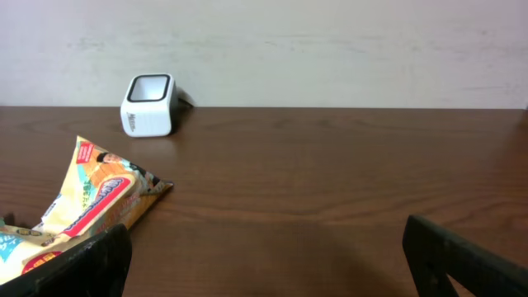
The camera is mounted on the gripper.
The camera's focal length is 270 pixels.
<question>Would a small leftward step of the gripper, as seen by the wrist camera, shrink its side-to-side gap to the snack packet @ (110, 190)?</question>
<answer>yes</answer>
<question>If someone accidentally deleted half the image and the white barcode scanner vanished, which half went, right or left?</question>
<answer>left</answer>
